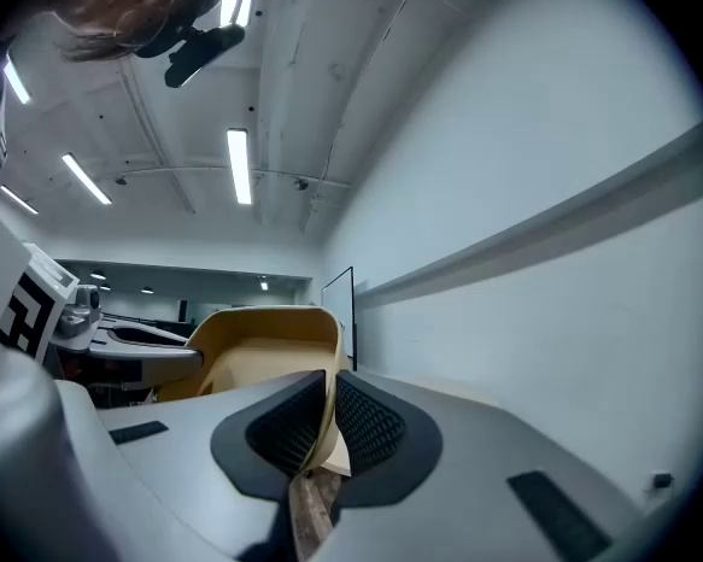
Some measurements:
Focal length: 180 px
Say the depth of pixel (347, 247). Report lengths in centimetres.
245

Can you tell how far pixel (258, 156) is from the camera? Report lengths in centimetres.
201

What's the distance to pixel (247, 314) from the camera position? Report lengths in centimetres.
16

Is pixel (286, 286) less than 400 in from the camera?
Yes.

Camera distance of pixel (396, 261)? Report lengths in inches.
57

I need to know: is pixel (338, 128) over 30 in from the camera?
Yes.

